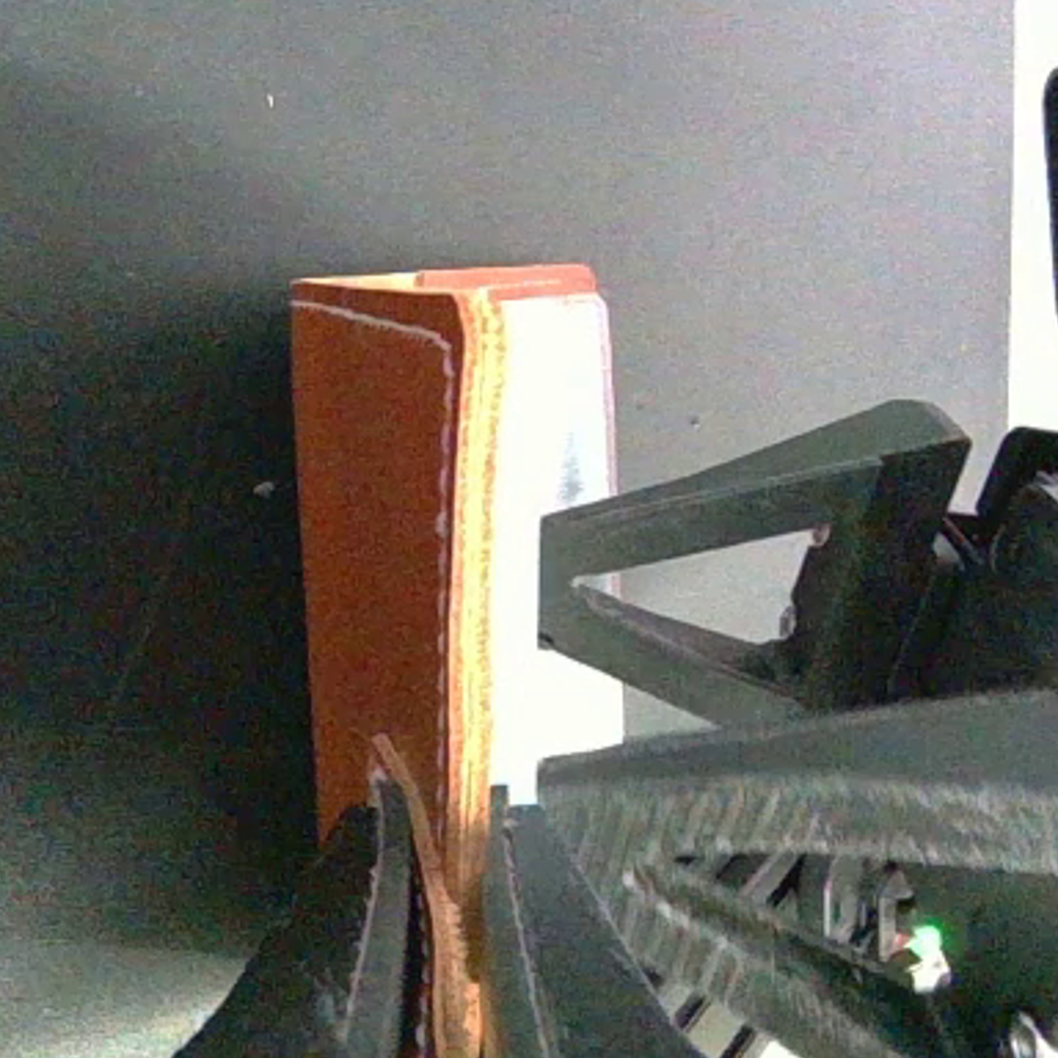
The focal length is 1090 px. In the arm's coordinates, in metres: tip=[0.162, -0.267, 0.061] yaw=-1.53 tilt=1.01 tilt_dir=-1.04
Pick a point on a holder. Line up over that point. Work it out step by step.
Holder: at (376, 505)
Spot straight below the gripper: (76, 753)
Gap right in the image ≈ 0.003 m
Gap up in the image ≈ 0.031 m
Image right, in the arm's axes = (cos(yaw), sin(yaw)) = (cos(-1.53), sin(-1.53)) = (0.041, -0.999)
Image up, in the arm's axes = (-sin(yaw), cos(yaw)) = (0.999, 0.041)
Move = gap right × image right + gap up × image up = 0.003 × (0.041, -0.999) + 0.031 × (0.999, 0.041) = (0.031, -0.002) m
New position = tip + move = (0.162, -0.267) + (0.031, -0.002) = (0.193, -0.269) m
Distance to move = √(0.031² + (-0.002)²) = 0.031 m
Lined up already (within 0.02 m)? 0.031 ≥ 0.02, so no
